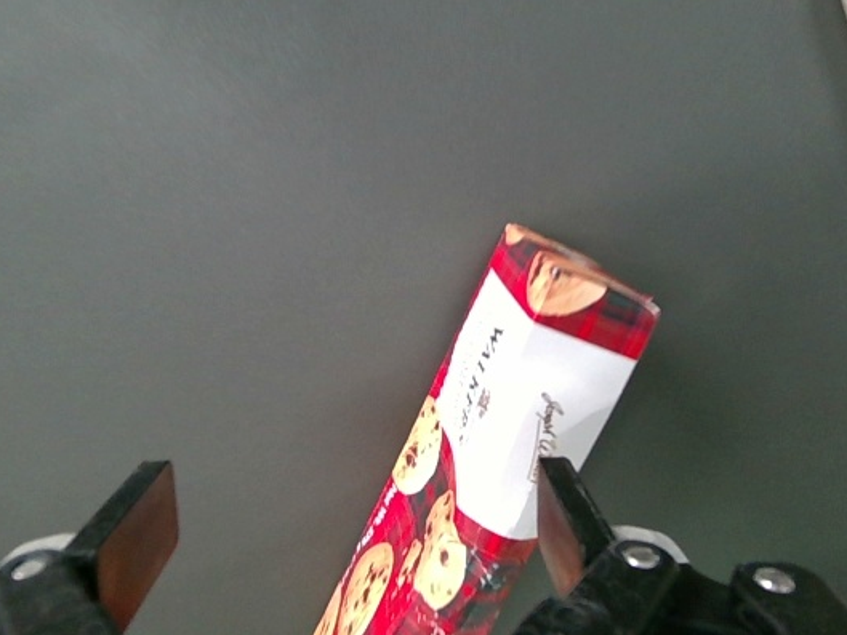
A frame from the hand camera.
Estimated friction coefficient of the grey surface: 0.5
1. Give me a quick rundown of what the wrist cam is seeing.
A red and white Walkers cookie box lies at an angle on a plain dark grey surface, running off the bottom of the frame. Two black gripper fingers with brownish inner pads show at the lower left and lower right, and the right one overlaps the box in view. Nothing else is clearly visible on the surface.
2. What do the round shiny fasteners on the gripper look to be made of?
metal
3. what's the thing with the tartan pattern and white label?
a box of Walkers cookies
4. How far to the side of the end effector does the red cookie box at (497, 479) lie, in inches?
1.8 right
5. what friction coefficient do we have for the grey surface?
0.5
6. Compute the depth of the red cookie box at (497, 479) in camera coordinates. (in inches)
8.4
